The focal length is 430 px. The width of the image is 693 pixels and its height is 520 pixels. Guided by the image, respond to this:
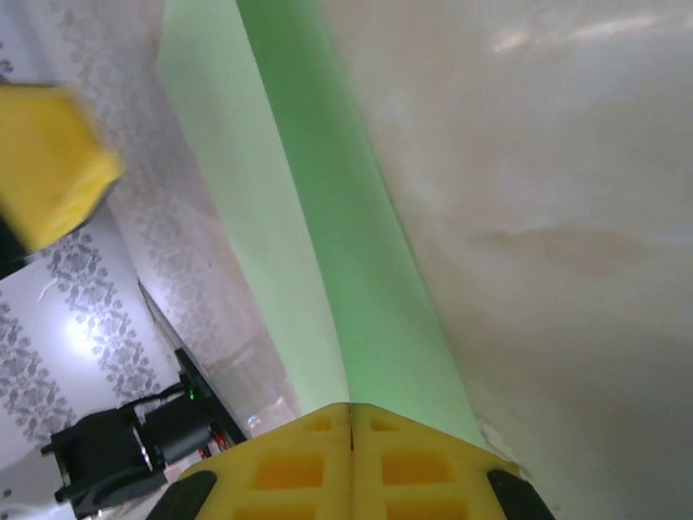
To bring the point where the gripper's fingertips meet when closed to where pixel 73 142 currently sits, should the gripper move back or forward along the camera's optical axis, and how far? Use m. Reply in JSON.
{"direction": "forward", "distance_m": 0.033}

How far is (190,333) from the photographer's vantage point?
410 mm

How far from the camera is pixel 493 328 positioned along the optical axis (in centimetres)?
7.3

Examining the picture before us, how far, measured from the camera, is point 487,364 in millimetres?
78

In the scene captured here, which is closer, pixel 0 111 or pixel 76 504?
pixel 0 111

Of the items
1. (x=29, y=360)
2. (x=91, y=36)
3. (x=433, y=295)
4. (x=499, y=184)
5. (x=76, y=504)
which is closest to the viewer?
(x=499, y=184)

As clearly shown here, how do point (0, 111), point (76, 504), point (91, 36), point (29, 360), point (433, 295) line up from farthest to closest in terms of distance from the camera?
point (29, 360), point (76, 504), point (91, 36), point (0, 111), point (433, 295)

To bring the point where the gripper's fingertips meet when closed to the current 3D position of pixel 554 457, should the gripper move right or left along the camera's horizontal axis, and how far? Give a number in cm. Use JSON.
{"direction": "right", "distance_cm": 3.5}

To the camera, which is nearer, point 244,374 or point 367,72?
point 367,72

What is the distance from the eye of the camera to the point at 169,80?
0.16 metres

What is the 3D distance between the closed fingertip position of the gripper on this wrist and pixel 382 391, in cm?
1.2

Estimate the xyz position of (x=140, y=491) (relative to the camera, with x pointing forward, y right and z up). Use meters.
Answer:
(0.404, -0.198, -0.217)

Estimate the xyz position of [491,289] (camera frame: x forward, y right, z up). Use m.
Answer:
(0.070, 0.024, -0.004)

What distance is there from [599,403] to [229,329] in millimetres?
222

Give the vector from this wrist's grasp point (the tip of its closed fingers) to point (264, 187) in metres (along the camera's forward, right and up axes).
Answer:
(0.029, -0.024, 0.057)

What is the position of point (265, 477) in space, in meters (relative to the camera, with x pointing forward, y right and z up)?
(0.069, -0.013, -0.035)

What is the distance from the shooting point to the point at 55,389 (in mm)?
661

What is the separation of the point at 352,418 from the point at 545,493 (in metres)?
0.04

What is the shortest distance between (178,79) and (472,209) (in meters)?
0.13

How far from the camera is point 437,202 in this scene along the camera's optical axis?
72mm

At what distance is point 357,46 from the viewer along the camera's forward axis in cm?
7.3

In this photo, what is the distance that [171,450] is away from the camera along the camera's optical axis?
16.72 inches

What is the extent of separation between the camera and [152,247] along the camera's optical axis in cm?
40.0

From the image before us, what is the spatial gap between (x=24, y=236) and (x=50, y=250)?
547 millimetres

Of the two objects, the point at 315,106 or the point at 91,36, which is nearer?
the point at 315,106

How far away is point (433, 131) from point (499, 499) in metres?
0.05

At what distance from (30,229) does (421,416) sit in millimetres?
146
